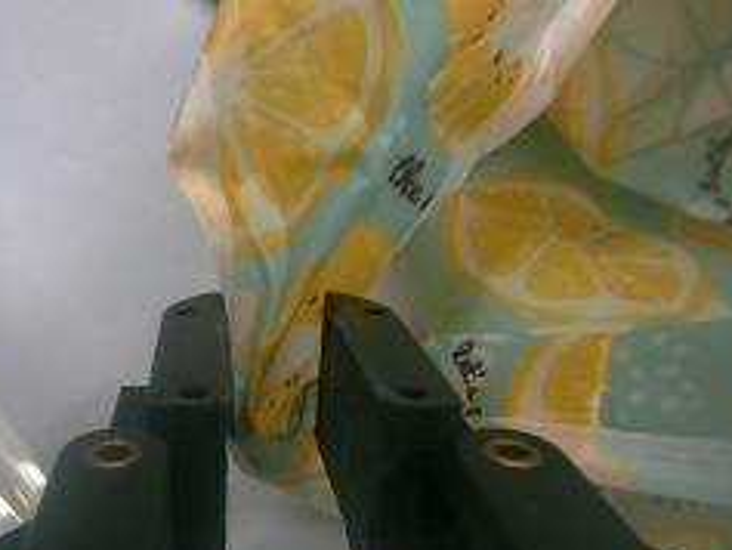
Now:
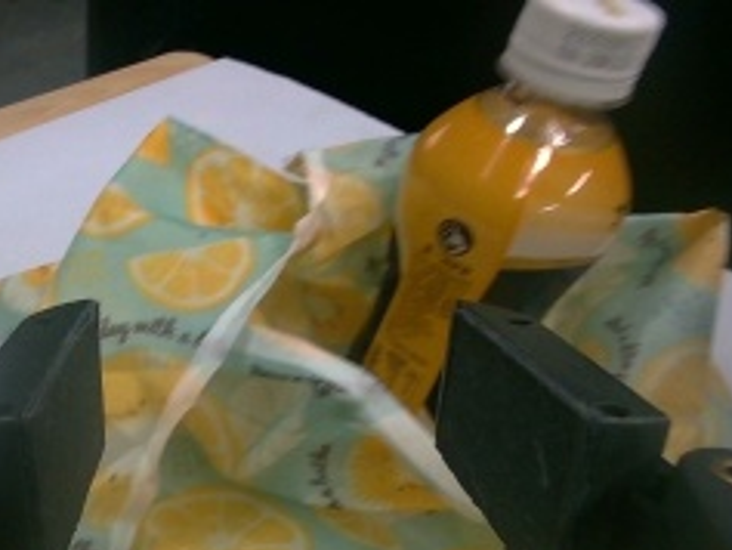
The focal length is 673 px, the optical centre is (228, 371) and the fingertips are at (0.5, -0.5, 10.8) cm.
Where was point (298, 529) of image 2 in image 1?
[680, 251]
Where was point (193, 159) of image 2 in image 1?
out of view
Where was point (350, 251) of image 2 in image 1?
out of view
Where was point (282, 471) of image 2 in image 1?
[668, 161]
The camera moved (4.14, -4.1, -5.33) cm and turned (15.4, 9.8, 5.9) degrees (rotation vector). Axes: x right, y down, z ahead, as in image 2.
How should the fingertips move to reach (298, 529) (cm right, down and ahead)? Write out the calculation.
In image 1: (680, 251)
Lens distortion: small
Without the rotation = (680, 251) rotated by (-15.4, -9.8, -5.9) degrees = (518, 400)
Disparity in x = 518 - 298 = 220 px
Pixels from centre = 518 - 228 = 290 px
Depth = (focal length × move right - pixels from centre × move ahead) / disparity = (673 × 4.14 - 290 × (-5.33)) / 220 = (2786.22 - (-1545.7)) / 220 = 4331.92 / 220 = 19.7 cm
Right of the camera = (x - centre x) × depth / focal length = (298 - 228) × 19.7 / 673 = 2.0 cm
Down from the camera = (y - centre y) × depth / focal length = (529 - 371) × 19.7 / 673 = 4.6 cm
Offset = (right, down, depth) - fingertips = (2.0, 4.6, 19.7) - (0.5, -0.5, 10.8) = (1.5, 5.1, 8.9) cm
Between the fingers? no
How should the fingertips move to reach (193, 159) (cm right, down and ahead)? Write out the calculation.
In image 1: out of view, so can't triangulate
Depth ≈ 20.8 cm
Right of the camera = (x - centre x) × depth / focal length = (193 - 228) × 20.8 / 673 = -1.1 cm
Down from the camera = (y - centre y) × depth / focal length = (159 - 371) × 20.8 / 673 = -6.6 cm
Offset = (right, down, depth) - fingertips = (-1.1, -6.6, 20.8) - (0.5, -0.5, 10.8) = (-1.6, -6.1, 10.0) cm
Between the fingers? no
